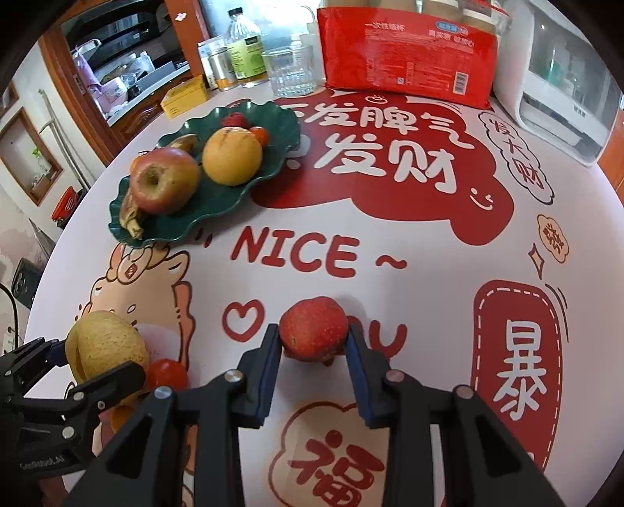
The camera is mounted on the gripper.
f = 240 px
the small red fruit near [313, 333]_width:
33 mm.
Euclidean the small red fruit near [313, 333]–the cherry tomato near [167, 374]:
96 mm.
